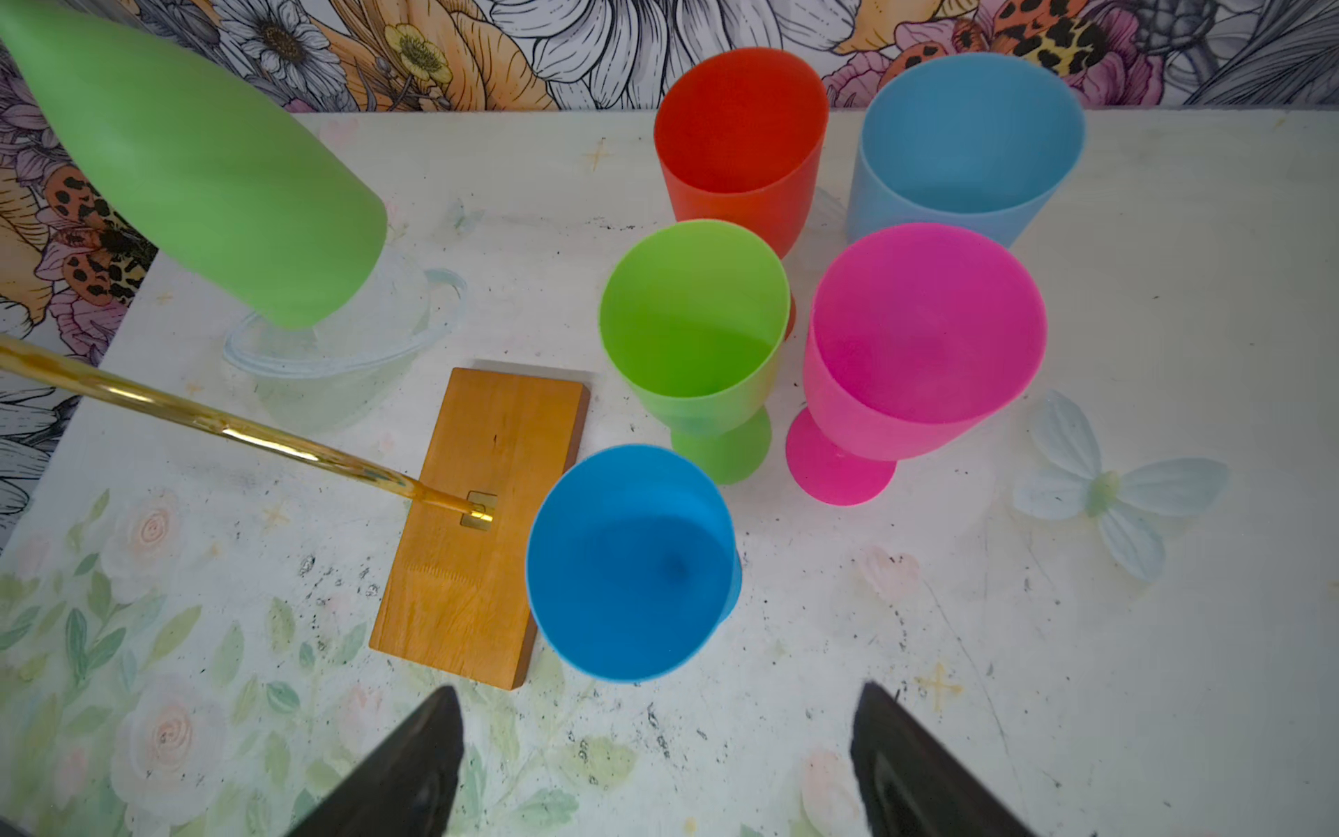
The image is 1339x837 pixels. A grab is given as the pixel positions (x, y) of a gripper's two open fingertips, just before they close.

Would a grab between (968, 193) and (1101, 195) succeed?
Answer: Yes

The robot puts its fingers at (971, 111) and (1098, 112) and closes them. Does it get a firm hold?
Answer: No

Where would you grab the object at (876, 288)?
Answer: [[831, 204], [1034, 254]]

